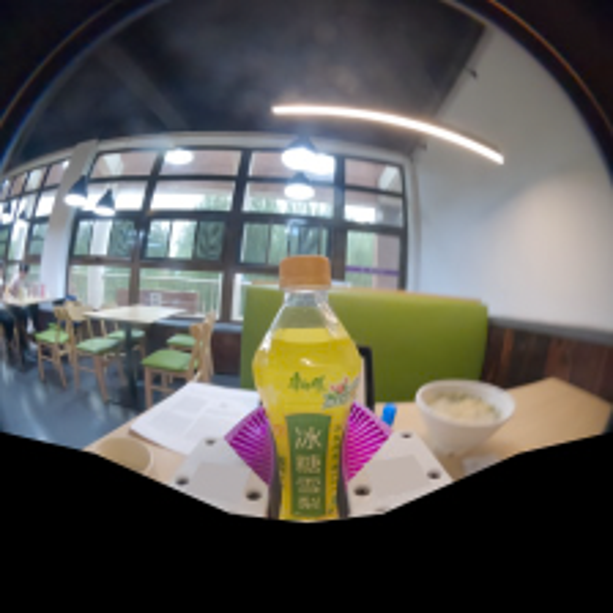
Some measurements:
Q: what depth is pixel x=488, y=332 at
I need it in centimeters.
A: 111.9 cm
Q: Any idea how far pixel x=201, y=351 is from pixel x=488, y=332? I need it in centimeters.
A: 197.2 cm
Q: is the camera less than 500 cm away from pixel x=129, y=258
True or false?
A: true
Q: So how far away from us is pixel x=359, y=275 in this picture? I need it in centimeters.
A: 299.3 cm
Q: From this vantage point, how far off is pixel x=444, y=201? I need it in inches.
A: 78.9 in
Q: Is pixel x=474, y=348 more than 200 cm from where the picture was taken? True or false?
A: false
